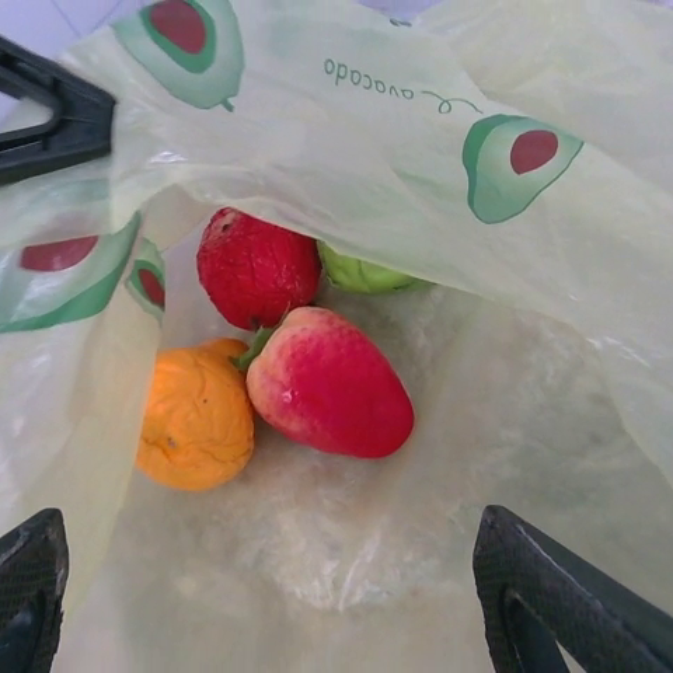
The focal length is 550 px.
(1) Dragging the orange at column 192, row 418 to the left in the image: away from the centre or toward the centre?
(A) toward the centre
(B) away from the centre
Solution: (B) away from the centre
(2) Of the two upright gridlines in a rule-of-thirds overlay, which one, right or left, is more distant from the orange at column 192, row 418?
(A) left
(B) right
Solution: (B) right
